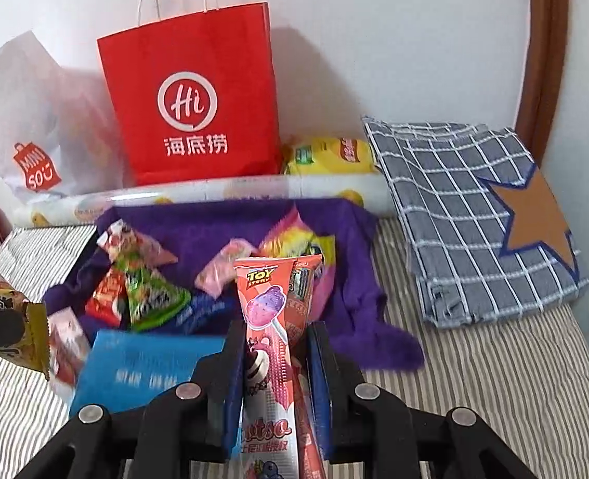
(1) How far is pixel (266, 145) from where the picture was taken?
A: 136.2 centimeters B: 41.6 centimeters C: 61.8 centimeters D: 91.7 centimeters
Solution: B
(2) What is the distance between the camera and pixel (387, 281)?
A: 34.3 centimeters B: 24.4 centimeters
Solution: A
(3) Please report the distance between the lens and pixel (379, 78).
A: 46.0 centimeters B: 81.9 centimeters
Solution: A
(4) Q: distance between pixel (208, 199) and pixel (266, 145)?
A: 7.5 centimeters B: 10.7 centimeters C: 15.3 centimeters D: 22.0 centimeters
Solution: B
